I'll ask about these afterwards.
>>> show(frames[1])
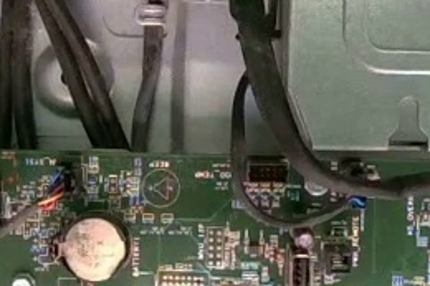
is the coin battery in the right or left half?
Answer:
left
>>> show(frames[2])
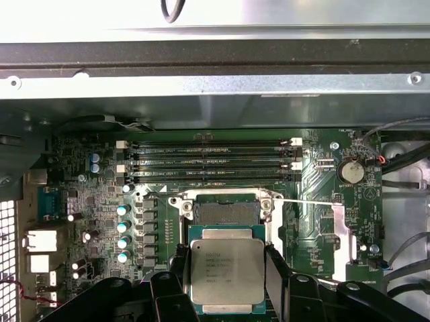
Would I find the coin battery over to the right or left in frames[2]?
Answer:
right
